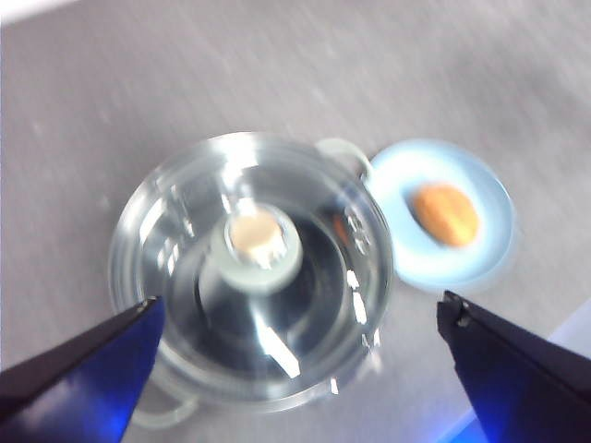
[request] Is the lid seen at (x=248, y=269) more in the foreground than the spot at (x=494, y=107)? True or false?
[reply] true
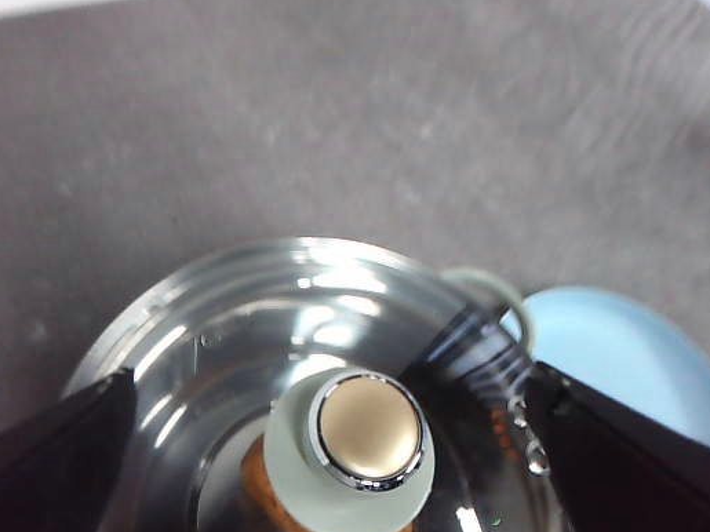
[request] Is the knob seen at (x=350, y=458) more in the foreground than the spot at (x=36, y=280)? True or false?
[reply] true
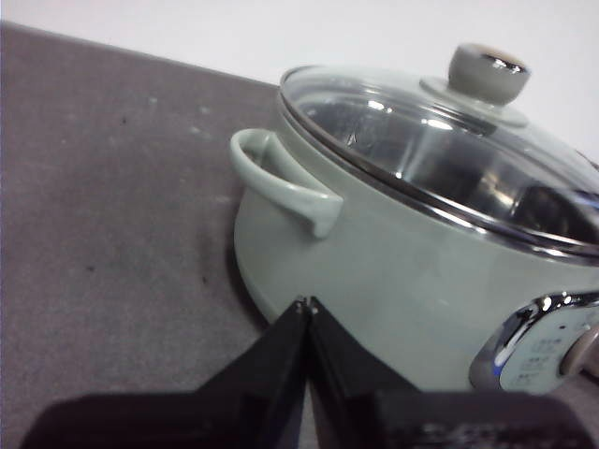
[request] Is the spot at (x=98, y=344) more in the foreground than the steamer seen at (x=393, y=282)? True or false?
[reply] false
